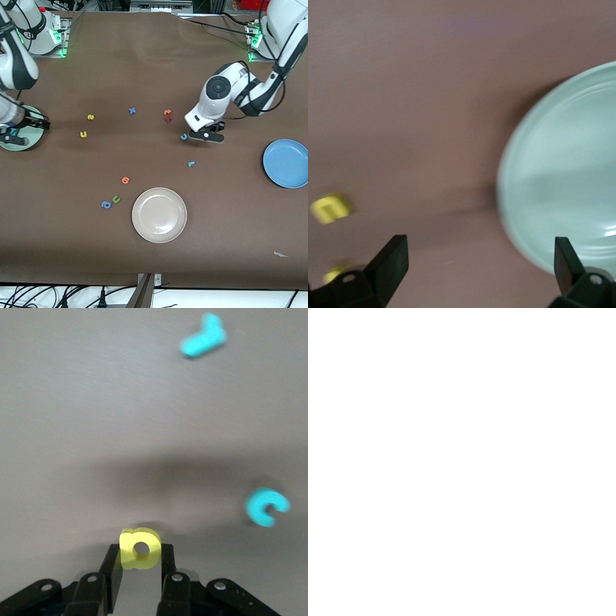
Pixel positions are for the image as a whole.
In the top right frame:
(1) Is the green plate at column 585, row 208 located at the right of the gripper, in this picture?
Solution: yes
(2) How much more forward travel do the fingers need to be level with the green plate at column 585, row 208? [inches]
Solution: 2.9 in
